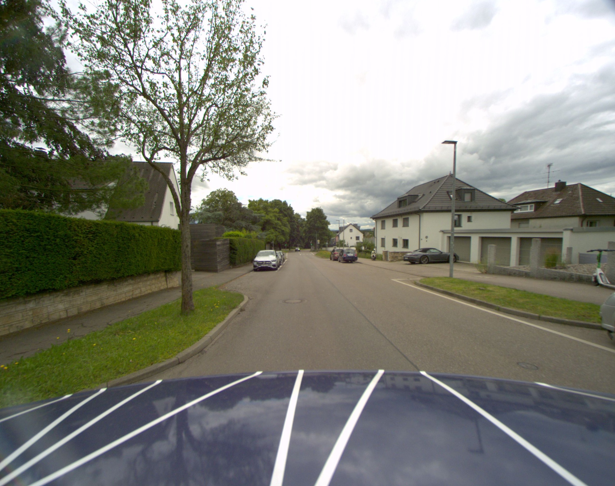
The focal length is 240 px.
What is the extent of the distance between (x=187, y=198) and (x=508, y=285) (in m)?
11.9

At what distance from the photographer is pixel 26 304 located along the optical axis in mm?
4653

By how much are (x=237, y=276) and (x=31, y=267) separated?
10377 millimetres

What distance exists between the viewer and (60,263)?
5.00 metres

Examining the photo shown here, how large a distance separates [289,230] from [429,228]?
47.5 meters

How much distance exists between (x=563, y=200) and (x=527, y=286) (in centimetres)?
3366

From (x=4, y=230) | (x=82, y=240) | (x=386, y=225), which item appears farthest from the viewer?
(x=386, y=225)

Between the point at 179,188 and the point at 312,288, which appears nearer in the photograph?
the point at 179,188

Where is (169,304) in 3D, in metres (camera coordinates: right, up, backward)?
(-4.49, -2.00, -7.48)

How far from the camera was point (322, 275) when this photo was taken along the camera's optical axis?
15644mm

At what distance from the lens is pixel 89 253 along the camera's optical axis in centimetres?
573

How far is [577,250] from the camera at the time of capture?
1364 centimetres

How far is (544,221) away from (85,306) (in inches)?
1721

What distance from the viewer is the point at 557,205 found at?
3139 cm

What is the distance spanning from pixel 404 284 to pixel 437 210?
62.1 feet

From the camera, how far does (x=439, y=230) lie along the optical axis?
27.2 meters

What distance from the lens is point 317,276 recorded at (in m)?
14.7

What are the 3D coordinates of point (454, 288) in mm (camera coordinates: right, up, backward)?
(5550, -1736, -9069)

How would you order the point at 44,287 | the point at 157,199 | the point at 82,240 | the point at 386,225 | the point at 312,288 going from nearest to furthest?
the point at 44,287 < the point at 82,240 < the point at 312,288 < the point at 157,199 < the point at 386,225

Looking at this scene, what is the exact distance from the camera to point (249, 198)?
250 feet

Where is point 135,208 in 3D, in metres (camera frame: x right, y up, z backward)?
(-7.86, 1.57, -10.65)

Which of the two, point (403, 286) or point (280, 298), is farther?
point (403, 286)

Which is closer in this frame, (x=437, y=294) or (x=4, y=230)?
(x=4, y=230)
